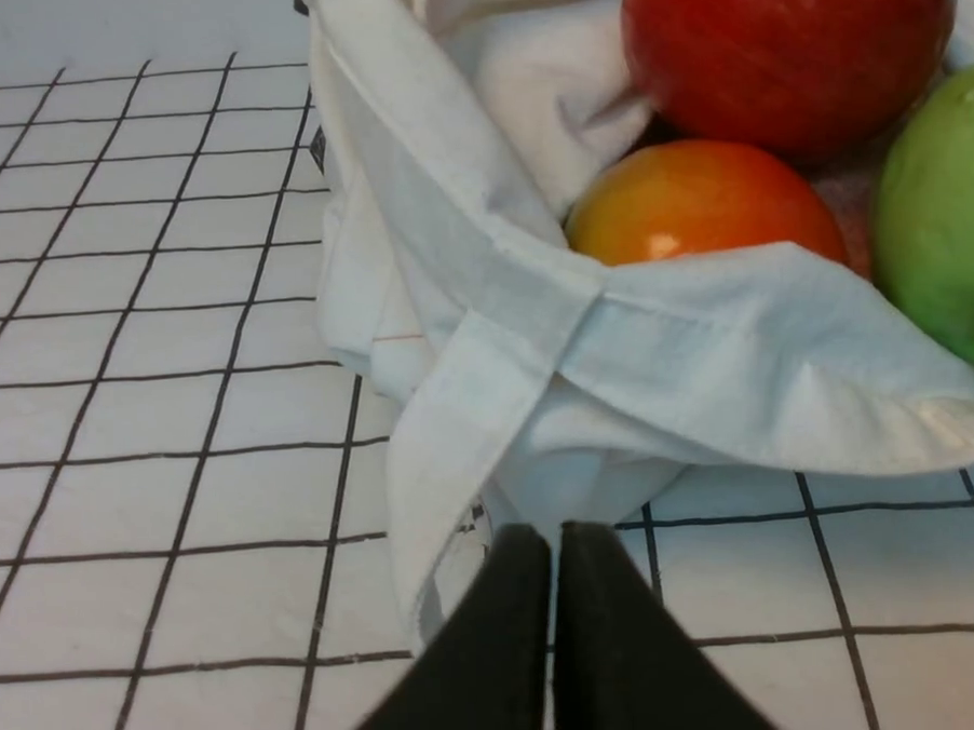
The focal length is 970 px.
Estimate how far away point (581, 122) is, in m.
0.255
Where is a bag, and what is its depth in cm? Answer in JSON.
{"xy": [578, 375], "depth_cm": 20.1}
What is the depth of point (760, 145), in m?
0.236
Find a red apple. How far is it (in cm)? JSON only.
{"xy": [784, 42], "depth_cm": 21.9}
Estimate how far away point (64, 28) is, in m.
0.516
